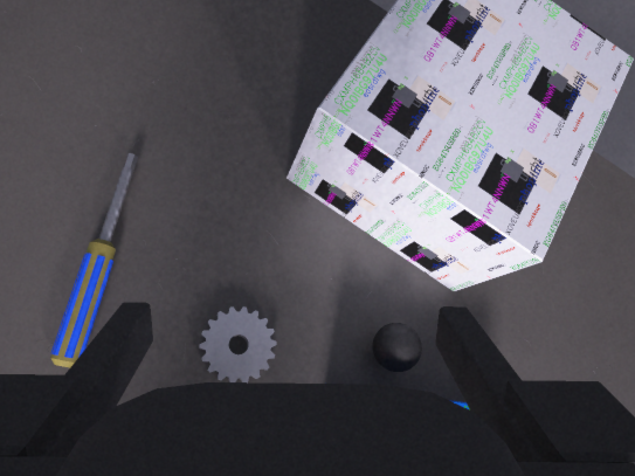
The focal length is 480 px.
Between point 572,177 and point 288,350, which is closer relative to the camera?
point 572,177

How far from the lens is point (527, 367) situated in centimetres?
32.5

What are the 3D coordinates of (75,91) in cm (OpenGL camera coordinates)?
(-15.4, 9.3, -30.4)

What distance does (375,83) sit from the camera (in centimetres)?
25.0

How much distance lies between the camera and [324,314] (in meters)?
0.303

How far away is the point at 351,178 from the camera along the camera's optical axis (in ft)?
0.907

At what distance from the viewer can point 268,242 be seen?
30.7 centimetres

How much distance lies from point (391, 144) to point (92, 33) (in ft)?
0.718

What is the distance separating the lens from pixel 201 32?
1.106 ft

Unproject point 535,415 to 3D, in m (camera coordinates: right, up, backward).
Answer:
(0.039, -0.032, -0.088)

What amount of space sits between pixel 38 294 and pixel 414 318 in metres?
0.227

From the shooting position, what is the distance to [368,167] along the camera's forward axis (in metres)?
0.258

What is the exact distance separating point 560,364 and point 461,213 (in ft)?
0.519

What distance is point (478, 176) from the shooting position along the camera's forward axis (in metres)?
0.249

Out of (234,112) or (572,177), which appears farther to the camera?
(234,112)

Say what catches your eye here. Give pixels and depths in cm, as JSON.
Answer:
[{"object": "ball", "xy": [397, 347], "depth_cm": 27.8}, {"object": "box", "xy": [463, 124], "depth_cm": 25.5}, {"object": "screwdriver", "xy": [91, 280], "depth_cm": 26.1}, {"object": "gear", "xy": [254, 345], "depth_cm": 27.7}]

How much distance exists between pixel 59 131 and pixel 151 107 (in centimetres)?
5.8
